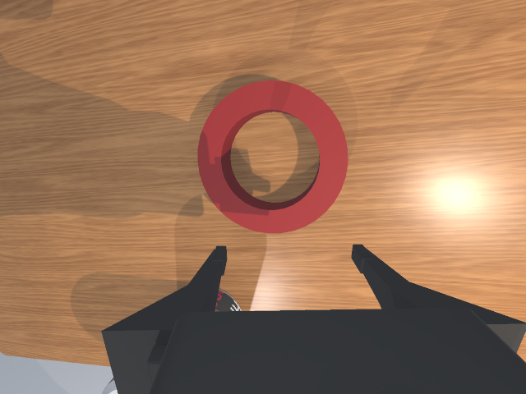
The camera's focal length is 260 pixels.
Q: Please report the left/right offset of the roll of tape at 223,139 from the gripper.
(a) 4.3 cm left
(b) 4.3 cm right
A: (a) 4.3 cm left
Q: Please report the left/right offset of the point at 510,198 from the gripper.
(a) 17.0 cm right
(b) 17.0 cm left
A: (a) 17.0 cm right
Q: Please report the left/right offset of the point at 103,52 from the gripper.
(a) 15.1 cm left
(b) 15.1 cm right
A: (a) 15.1 cm left
